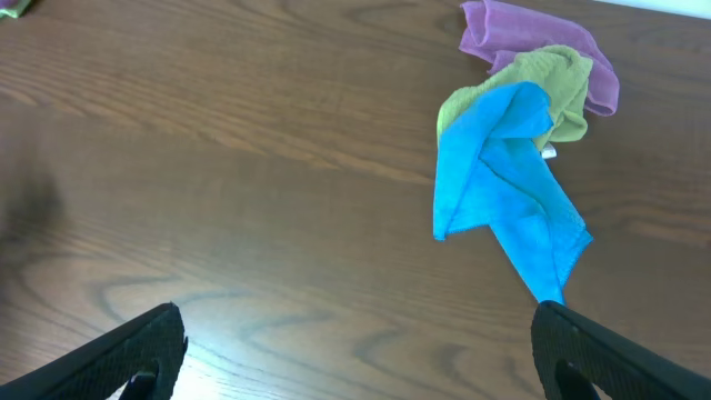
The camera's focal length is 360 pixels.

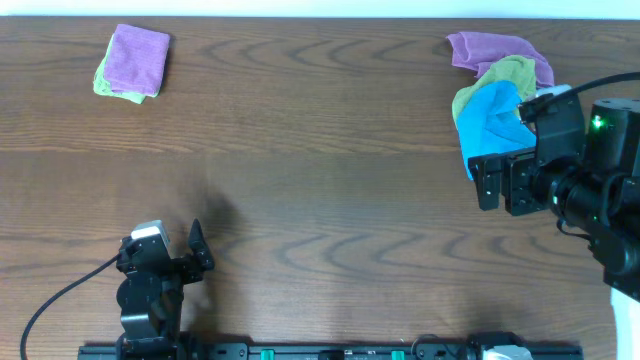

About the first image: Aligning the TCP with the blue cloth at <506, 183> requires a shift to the right.
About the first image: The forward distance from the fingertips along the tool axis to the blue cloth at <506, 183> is 32.2 centimetres.
